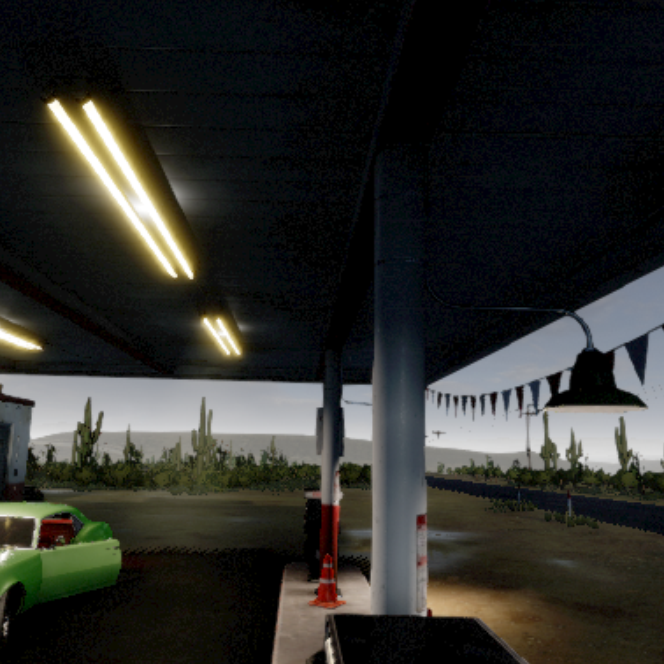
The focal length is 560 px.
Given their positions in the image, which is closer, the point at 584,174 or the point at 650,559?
the point at 584,174

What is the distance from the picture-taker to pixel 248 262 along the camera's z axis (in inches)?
228

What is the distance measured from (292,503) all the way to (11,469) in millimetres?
13538

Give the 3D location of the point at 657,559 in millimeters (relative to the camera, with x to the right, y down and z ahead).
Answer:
(7428, 5247, 13045)

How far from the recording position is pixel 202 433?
6662 centimetres

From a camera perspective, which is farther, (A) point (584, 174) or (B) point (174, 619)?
(B) point (174, 619)

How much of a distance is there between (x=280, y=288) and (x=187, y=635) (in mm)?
4636

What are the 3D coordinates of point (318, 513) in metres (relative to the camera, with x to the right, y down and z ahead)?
(-0.25, 3.13, 9.44)

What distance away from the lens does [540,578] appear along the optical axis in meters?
10.9

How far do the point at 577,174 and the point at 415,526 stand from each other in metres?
2.66

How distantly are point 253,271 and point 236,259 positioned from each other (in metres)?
0.40

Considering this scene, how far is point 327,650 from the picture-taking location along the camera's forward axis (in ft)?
6.98

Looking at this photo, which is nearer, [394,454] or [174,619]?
[394,454]

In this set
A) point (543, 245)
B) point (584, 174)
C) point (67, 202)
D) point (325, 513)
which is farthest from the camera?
point (325, 513)

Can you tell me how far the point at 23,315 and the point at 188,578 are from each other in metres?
5.57

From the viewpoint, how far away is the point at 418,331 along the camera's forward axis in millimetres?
3026

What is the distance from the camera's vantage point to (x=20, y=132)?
136 inches

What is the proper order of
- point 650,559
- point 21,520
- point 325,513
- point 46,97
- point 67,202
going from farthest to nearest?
point 650,559 → point 325,513 → point 21,520 → point 67,202 → point 46,97

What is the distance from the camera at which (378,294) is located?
3104 mm

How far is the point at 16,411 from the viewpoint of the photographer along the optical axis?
2188 cm

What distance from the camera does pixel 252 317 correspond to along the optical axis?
8097 millimetres

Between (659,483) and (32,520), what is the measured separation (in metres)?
50.5

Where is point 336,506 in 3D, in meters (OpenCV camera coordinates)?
(0.05, 2.81, 8.86)
